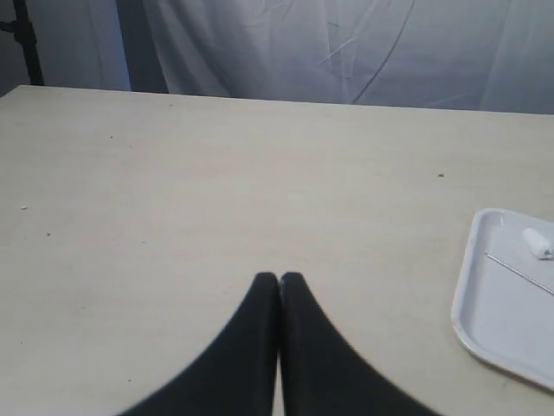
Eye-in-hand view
Q1. quick check: the point at column 293, row 247 or the point at column 231, row 348 closer to cam?
A1. point at column 231, row 348

Q2. How far apart, point to point, are the point at column 545, row 223 and the point at column 365, row 177? Use cm. Digits only.
A2. 18.4

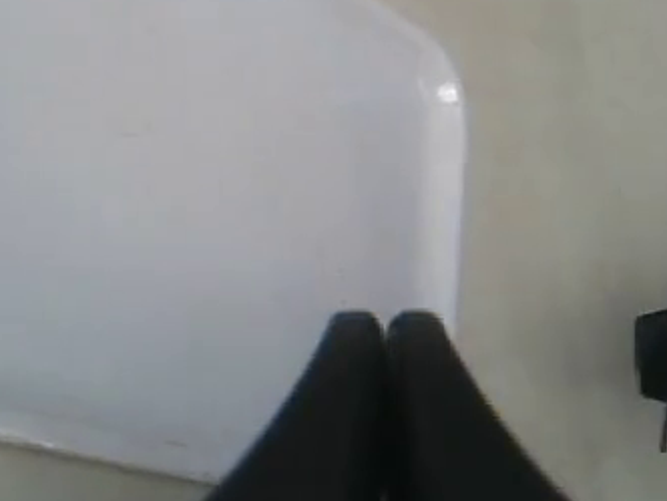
Q3. quick check: the point at column 356, row 397 or the point at column 139, row 385 closer to cam?
A3. point at column 356, row 397

Q4. How far apart, point to point, are the point at column 318, row 206 and the point at column 266, row 419? Use cm. Digits only.
A4. 8.0

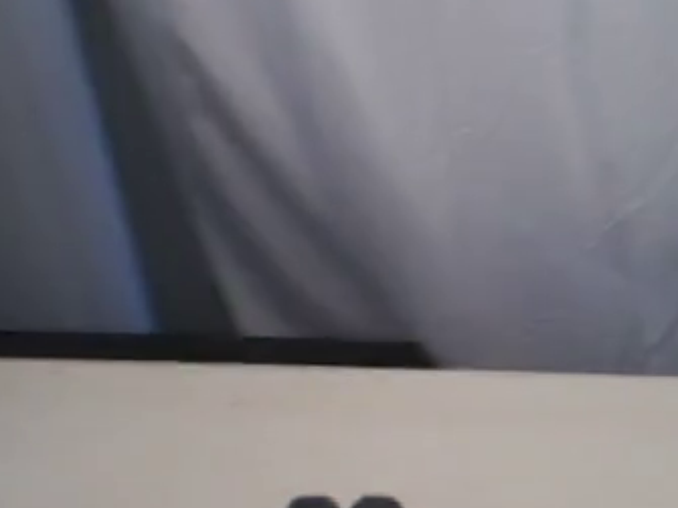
Q5. quick check: the point at column 444, row 106 or the point at column 229, row 231 closer to cam?
A5. point at column 444, row 106

Q6. How far apart, point to point, are the point at column 229, row 231 and the point at column 567, row 334? Use cm. Digits only.
A6. 30.9

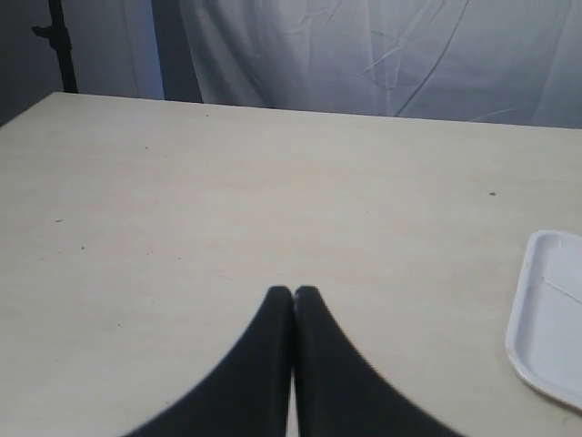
Q7. quick check: the point at column 356, row 105 or the point at column 533, row 181 closer to cam?
A7. point at column 533, row 181

Q8. How far apart, point to point, are the point at column 67, row 45 and the point at column 533, row 181? Use cm. Digits only.
A8. 72.5

